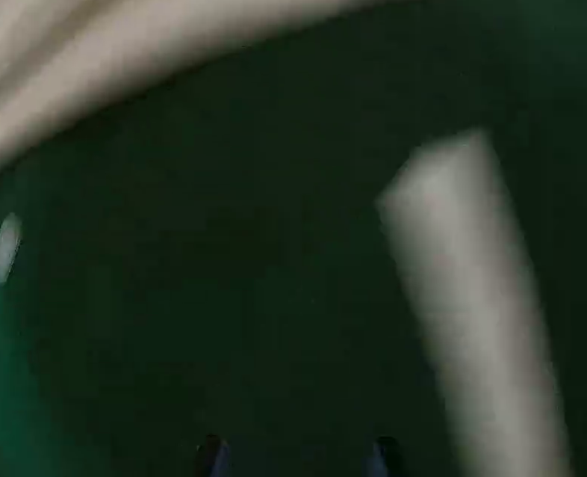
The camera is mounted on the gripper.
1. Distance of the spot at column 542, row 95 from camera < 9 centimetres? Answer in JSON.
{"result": false}
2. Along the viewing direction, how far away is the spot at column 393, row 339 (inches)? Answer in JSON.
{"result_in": 6.0}
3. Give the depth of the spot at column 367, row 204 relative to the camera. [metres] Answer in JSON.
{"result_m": 0.154}
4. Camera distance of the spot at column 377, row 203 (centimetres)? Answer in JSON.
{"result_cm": 15.2}
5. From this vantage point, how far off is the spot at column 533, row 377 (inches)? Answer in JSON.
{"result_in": 5.5}
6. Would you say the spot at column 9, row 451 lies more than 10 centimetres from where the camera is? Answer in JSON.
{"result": true}
